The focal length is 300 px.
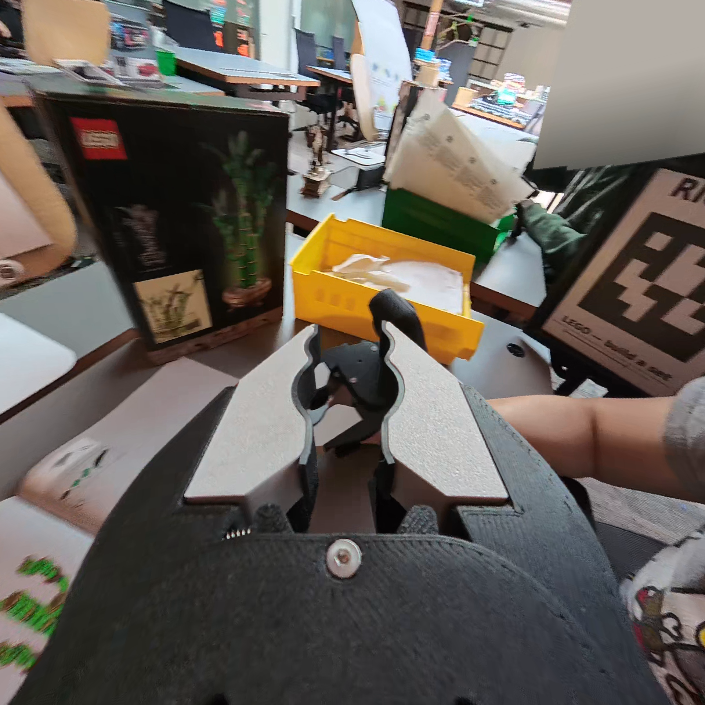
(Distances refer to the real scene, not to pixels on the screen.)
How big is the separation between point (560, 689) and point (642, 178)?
1.805ft

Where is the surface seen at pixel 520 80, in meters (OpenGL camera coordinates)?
(2.603, 4.209, -4.573)

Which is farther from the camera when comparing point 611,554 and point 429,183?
point 429,183

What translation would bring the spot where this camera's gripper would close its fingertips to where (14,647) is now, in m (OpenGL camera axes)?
(-0.222, -0.209, -0.042)

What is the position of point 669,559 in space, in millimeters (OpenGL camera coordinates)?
(272, -178, -254)

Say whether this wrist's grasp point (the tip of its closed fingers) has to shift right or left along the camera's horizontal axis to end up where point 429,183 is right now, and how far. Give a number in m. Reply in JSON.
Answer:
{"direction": "right", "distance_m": 0.166}

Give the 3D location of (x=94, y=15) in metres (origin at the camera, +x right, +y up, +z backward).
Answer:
(-1.036, 1.355, -1.188)

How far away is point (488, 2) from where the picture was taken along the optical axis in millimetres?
4824

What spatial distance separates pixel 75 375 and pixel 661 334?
0.765 metres

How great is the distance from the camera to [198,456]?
72 millimetres

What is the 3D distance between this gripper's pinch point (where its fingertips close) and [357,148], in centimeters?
137.4

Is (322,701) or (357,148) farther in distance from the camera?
(357,148)

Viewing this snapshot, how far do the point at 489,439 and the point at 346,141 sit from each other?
18.773 ft

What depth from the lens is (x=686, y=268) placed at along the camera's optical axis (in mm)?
377

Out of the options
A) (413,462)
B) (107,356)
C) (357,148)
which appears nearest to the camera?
(413,462)

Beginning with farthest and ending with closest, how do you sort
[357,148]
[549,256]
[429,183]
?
[357,148] > [549,256] > [429,183]

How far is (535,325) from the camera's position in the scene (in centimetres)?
55.3

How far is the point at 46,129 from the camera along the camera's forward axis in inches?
8.31

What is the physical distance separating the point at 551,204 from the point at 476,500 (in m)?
1.330

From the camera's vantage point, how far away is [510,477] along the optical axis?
6.7 centimetres

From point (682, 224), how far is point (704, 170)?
0.187 feet

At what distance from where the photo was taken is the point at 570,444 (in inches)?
13.27

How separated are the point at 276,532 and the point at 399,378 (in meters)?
0.057

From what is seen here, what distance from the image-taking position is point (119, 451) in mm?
290

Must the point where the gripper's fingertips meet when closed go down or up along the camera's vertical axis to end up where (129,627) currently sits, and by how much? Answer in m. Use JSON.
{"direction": "down", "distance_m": 0.054}

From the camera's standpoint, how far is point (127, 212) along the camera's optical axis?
254 millimetres

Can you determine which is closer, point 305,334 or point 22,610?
point 305,334
